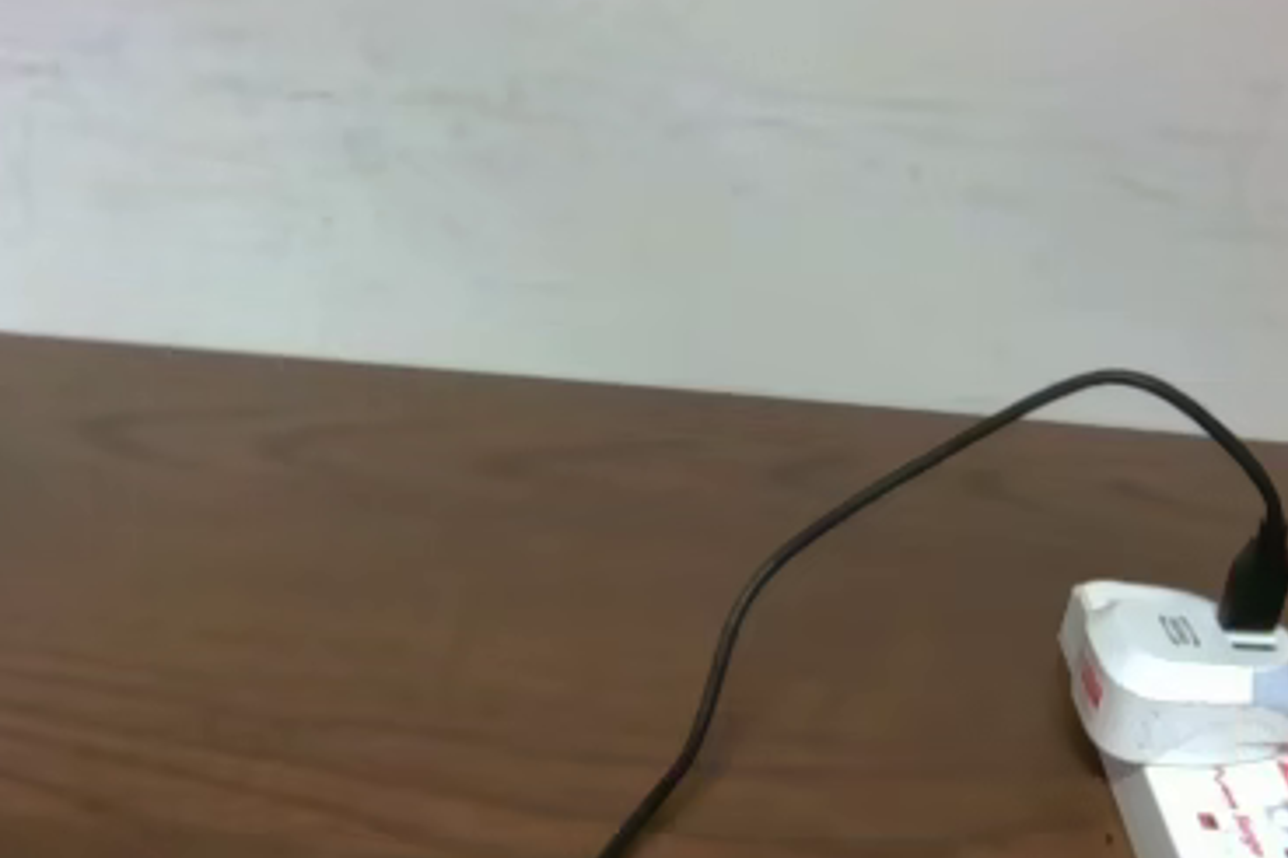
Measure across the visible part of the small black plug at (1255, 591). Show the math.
Physical size ≈ 3.5 cm
Edge pixels: (1242, 632), (1280, 519)
Size in pixels = sqrt((1280 - 1242)^2 + (632 - 519)^2) = 119 px
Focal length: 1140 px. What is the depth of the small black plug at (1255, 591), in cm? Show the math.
Distance from the camera = focal length * physical size / size in pixels = 1140 * 3.5 / 119 = 33.5 cm
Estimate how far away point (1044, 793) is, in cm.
36.0
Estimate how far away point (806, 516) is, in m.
0.509
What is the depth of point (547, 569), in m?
0.458
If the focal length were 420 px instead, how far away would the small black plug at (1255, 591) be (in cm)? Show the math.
Distance from the camera = focal length * physical size / size in pixels = 420 * 3.5 / 119 = 12.4 cm
